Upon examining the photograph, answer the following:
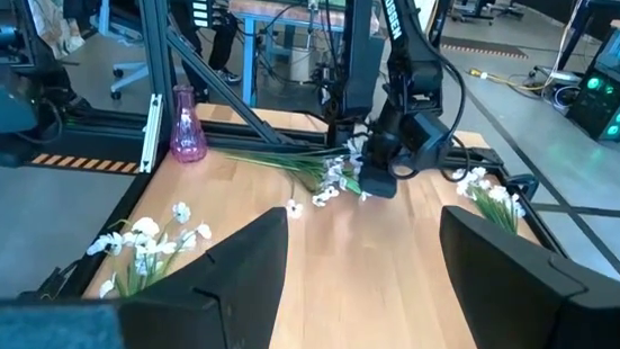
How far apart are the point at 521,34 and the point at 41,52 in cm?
618.9

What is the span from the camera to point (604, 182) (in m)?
2.453

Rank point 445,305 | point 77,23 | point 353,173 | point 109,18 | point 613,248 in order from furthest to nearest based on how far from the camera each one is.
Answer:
1. point 77,23
2. point 109,18
3. point 613,248
4. point 353,173
5. point 445,305

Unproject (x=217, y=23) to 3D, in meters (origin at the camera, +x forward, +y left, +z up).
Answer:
(2.071, 0.525, 0.864)

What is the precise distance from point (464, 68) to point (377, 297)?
13.842 feet

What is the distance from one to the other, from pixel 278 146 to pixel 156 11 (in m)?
0.338

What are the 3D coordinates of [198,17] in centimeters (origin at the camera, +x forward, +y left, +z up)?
(206.2, 63.0, 89.1)

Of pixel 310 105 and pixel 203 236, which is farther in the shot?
pixel 310 105

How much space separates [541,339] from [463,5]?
22.035 ft

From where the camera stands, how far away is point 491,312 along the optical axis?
7.8 cm

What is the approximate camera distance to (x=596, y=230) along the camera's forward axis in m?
2.021

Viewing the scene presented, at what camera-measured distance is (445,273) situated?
575 millimetres

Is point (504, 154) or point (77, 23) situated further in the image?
point (77, 23)

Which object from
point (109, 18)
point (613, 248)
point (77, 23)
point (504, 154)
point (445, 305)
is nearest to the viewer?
point (445, 305)

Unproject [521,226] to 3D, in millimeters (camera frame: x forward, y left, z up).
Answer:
(682, -407, -101)

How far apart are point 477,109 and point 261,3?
2247 mm

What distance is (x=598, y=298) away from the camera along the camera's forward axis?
2.17 inches

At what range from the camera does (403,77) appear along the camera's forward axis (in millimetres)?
534

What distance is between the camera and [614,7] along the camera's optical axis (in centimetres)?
316.8

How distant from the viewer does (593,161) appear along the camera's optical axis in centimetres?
269.5

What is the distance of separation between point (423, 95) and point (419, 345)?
0.347 meters

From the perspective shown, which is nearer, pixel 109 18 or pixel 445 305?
pixel 445 305

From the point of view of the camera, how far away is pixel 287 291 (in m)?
0.525
